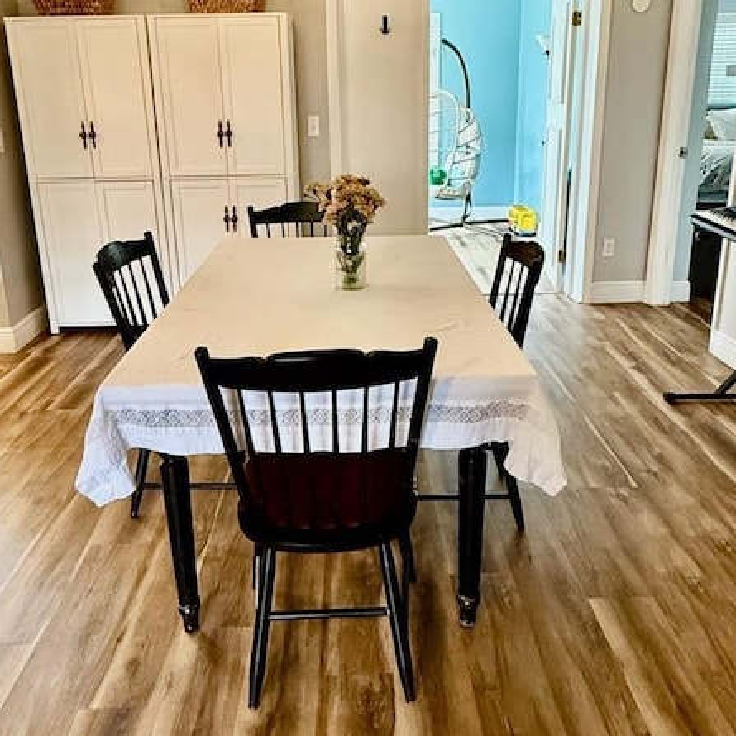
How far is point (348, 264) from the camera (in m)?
2.275
